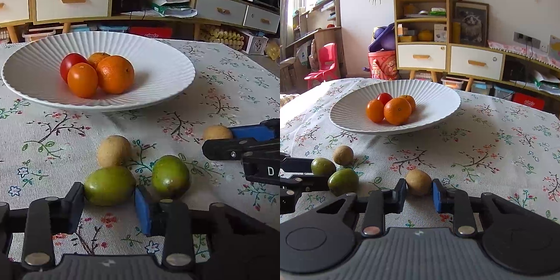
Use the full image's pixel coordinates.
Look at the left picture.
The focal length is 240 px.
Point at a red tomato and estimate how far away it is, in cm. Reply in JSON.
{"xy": [71, 63], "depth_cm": 24.8}
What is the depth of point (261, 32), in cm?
146.2
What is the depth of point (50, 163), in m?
0.182
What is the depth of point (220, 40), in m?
1.410
